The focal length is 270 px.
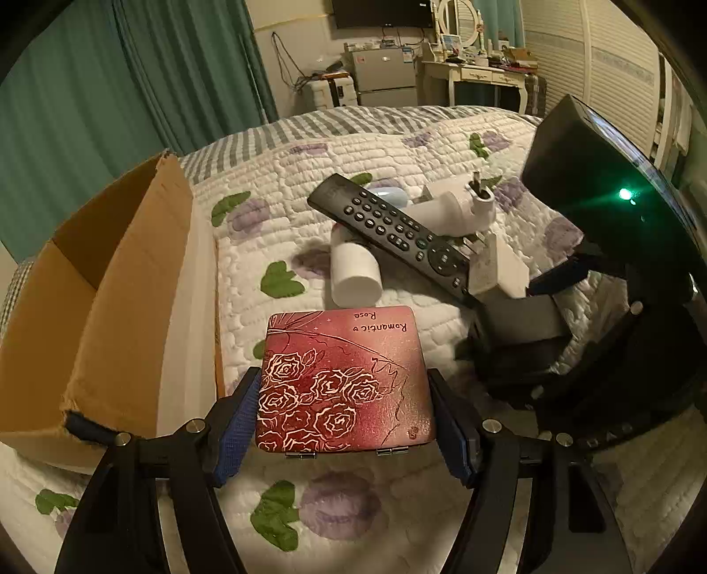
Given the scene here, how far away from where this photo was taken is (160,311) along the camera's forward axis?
10.3 centimetres

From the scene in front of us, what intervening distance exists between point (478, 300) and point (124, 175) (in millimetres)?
300

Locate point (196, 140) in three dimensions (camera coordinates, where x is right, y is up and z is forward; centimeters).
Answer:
(-110.3, 122.4, 156.5)

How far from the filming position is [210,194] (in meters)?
0.261

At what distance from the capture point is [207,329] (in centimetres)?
14.7

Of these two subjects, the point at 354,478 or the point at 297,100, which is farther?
the point at 297,100

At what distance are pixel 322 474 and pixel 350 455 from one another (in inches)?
0.75

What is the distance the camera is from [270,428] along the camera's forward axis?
0.094m

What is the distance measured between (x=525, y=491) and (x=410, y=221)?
201mm

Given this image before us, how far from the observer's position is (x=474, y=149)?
275mm

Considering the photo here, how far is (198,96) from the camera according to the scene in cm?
130.9

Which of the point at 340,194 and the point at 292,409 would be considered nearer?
the point at 292,409

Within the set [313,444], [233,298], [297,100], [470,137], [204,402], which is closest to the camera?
[313,444]

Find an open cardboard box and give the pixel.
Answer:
(101,300)

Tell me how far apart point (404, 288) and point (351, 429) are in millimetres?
121

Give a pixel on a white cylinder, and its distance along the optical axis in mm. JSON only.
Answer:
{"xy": [355, 273], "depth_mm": 174}

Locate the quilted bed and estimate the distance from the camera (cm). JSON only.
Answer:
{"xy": [354, 507], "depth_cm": 11.2}

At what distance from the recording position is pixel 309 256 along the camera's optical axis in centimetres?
22.5

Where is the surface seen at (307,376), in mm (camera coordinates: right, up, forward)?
(-14, -30, 107)

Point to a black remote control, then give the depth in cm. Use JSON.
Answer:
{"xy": [389, 229], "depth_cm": 19.0}

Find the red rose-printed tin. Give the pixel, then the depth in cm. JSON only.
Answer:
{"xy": [344, 379], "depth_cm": 10.6}

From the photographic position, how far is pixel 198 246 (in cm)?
16.5
